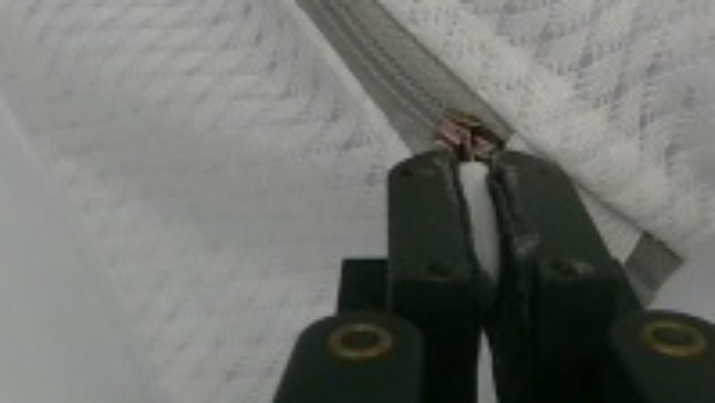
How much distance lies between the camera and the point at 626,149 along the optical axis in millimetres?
107

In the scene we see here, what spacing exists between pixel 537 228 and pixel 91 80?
121 mm

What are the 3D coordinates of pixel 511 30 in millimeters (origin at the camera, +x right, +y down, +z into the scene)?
(25, -27, 121)

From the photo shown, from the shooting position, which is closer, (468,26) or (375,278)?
(375,278)

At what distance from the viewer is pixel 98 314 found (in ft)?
0.520

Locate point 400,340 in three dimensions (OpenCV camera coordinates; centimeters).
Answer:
(0.4, 1.2, 7.1)

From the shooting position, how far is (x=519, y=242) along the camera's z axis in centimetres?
8.0

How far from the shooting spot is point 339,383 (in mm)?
66

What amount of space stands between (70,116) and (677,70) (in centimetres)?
12.4

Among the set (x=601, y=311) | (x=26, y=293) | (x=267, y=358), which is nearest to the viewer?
(x=601, y=311)

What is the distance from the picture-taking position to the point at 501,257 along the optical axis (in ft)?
0.282

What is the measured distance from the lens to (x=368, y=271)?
3.50 inches

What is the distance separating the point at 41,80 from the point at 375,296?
0.121m

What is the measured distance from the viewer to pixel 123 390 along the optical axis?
14.7cm

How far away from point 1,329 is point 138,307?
3.6 cm

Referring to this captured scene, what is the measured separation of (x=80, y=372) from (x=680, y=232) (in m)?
0.114

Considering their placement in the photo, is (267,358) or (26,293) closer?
(267,358)

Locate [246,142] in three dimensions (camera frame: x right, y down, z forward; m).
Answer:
(-0.021, -0.011, 0.153)

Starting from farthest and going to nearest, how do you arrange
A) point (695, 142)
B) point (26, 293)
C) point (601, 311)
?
point (26, 293) > point (695, 142) > point (601, 311)

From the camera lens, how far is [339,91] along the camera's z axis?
0.465 feet

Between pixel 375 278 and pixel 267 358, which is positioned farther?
pixel 267 358

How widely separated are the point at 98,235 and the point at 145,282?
0.059ft

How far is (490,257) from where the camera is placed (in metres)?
0.088
